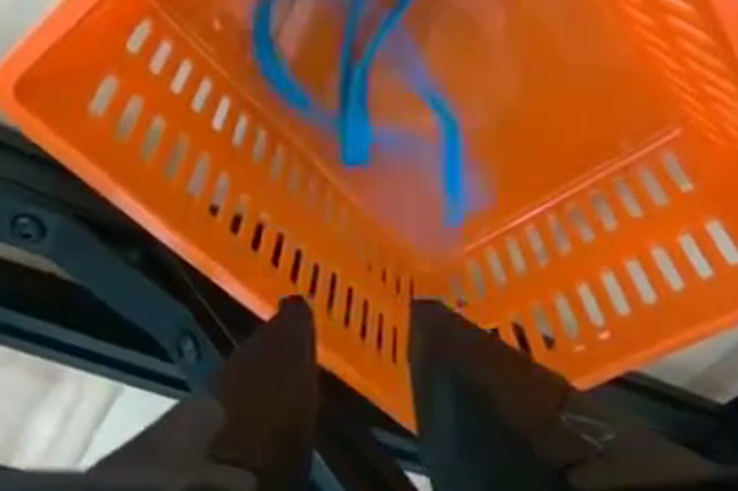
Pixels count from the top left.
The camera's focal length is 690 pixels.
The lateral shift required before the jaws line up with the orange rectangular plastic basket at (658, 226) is 9 centimeters to the right.
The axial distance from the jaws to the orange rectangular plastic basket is 7 centimeters.
